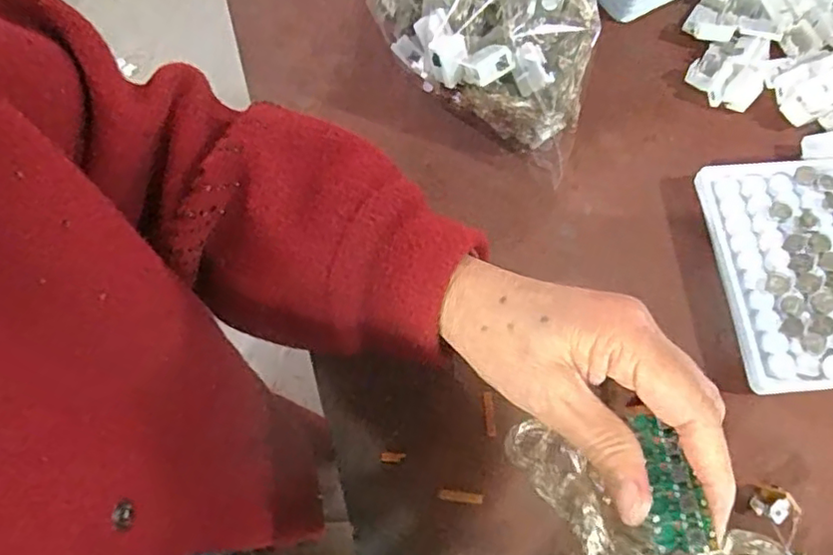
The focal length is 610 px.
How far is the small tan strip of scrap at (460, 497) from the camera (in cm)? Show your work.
Endpoints: (437, 494), (483, 500)
Real span ≈ 2.3 cm
Apparent span = √((483 − 437)² + (500 − 494)²) = 46 px
Depth = focal length × real span ÷ apparent span = 610 × 2.3 ÷ 46 = 30.5 cm
